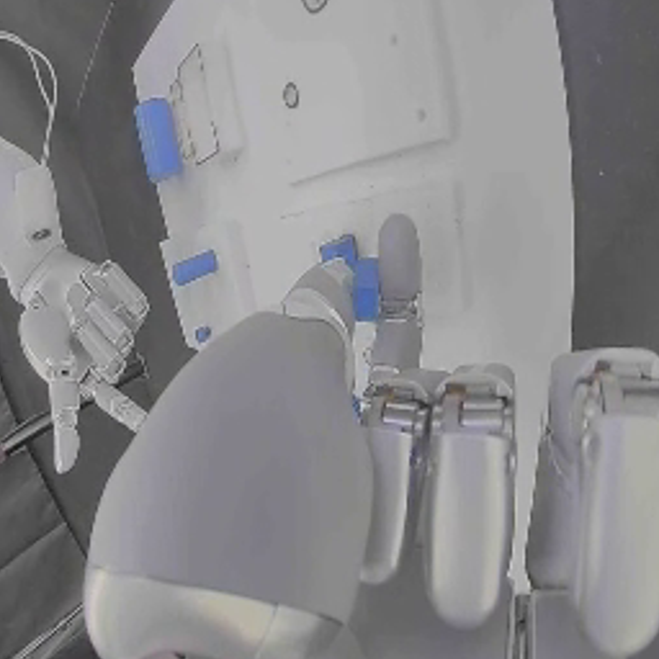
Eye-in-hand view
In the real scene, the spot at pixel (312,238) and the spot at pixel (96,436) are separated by one hundred thirteen centimetres, point to point.
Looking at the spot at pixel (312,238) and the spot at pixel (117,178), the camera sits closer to the spot at pixel (312,238).
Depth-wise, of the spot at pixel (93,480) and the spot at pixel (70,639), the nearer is the spot at pixel (70,639).
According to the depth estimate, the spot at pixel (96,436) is ninety-eight centimetres from the camera.
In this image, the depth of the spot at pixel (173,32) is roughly twenty-five centimetres.
